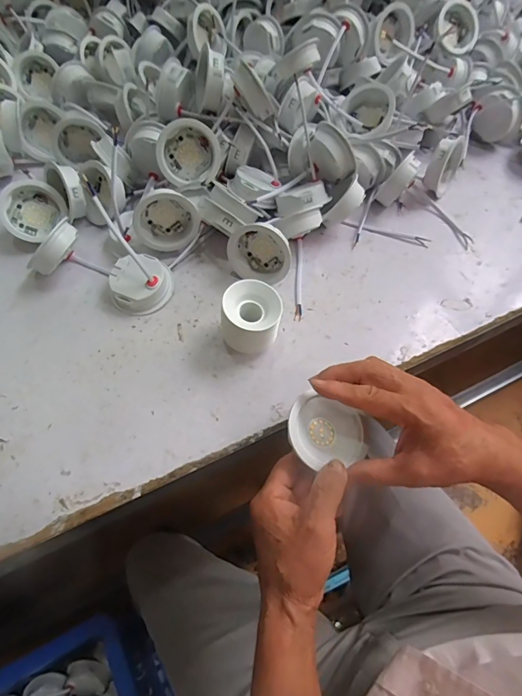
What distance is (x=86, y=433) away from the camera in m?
0.377

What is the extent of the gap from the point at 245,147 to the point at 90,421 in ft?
1.225

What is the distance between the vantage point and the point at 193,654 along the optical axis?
431 mm

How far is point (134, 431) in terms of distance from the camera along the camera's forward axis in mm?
378

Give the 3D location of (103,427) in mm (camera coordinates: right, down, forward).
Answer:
(-150, 76, 380)

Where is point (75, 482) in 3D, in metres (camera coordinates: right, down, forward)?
(-0.164, 0.119, 0.354)

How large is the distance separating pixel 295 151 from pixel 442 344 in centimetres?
30.2

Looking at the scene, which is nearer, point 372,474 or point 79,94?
point 372,474

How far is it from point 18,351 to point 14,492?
146 millimetres

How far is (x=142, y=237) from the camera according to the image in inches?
17.91

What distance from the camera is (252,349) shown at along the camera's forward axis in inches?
16.11

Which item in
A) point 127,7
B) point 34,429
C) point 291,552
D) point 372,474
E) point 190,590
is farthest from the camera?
point 127,7

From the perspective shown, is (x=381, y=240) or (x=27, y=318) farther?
(x=381, y=240)

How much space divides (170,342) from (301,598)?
0.264 meters

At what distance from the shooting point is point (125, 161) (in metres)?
0.497

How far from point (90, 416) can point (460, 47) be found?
74.5 cm

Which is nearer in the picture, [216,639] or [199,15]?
[216,639]

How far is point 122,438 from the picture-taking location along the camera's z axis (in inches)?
14.77

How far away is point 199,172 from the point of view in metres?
0.487

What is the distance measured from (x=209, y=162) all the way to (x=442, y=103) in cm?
32.9

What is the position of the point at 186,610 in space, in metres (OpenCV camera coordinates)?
(-0.088, 0.309, 0.472)

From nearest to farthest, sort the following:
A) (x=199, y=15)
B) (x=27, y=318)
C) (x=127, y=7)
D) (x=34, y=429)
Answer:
(x=34, y=429), (x=27, y=318), (x=199, y=15), (x=127, y=7)

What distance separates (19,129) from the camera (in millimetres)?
536
